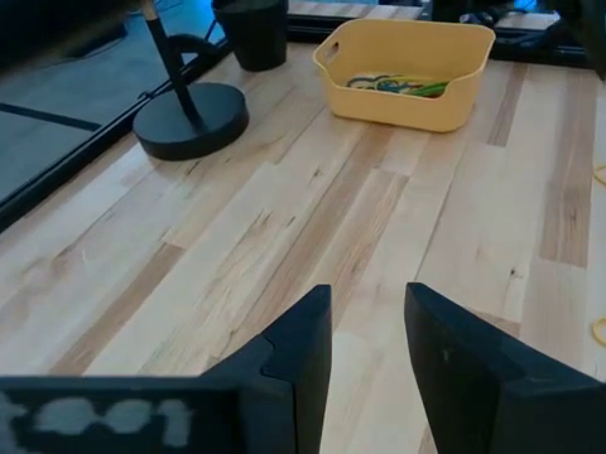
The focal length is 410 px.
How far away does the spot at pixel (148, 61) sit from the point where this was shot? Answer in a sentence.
The camera is separated from the spot at pixel (148, 61) by 2992mm.
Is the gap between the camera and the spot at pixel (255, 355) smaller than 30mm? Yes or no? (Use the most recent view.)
no
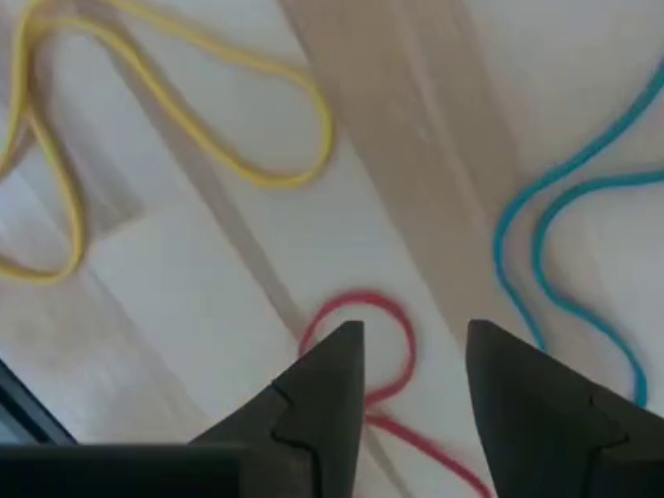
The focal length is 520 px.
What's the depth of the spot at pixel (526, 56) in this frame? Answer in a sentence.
The distance between the lens and the spot at pixel (526, 56) is 116mm.
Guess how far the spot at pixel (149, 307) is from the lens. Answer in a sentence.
Along the camera's viewing axis, the spot at pixel (149, 307) is 165mm out.
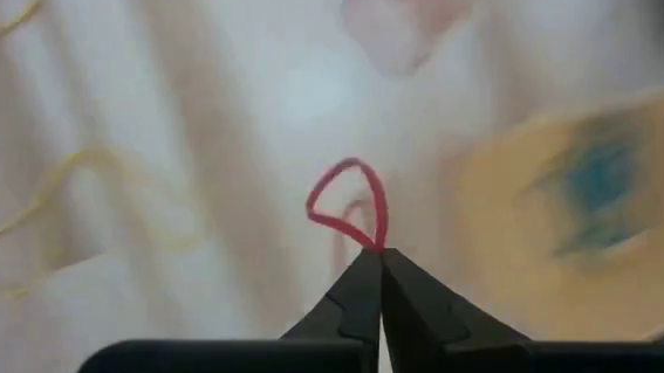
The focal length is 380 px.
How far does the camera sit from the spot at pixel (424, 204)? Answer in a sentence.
In camera coordinates, the spot at pixel (424, 204) has a depth of 267mm.
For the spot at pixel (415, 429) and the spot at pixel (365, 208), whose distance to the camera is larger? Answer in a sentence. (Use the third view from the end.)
Of the spot at pixel (415, 429) and the spot at pixel (365, 208), the one with the larger depth is the spot at pixel (365, 208).
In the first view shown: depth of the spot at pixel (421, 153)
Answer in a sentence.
The spot at pixel (421, 153) is at a depth of 472mm.
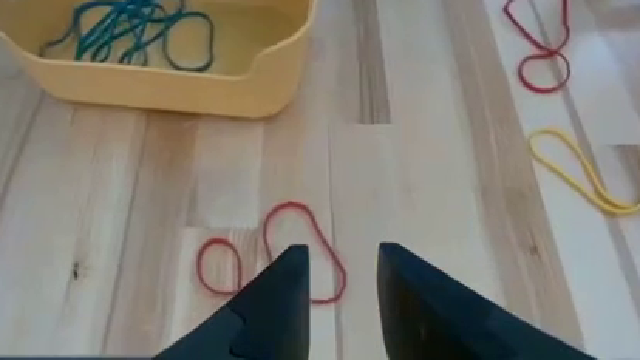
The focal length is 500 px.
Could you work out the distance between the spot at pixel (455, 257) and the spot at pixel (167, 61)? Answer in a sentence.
The distance separating the spot at pixel (455, 257) and the spot at pixel (167, 61) is roughly 244mm.
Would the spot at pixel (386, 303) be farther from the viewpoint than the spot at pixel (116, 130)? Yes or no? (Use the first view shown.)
no
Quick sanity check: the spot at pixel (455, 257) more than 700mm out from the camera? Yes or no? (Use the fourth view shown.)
no
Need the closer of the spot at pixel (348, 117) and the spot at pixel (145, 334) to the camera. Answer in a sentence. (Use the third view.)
Checking the spot at pixel (348, 117) against the spot at pixel (145, 334), the one with less depth is the spot at pixel (145, 334).
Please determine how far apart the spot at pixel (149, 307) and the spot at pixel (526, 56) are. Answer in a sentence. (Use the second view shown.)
Measured point to point, the spot at pixel (149, 307) and the spot at pixel (526, 56) are 129mm apart.
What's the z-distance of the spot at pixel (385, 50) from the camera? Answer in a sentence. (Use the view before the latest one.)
The spot at pixel (385, 50) lies at roughly 259mm from the camera.
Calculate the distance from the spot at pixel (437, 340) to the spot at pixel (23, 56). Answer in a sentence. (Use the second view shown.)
The spot at pixel (23, 56) lies at a distance from the spot at pixel (437, 340) of about 135mm.
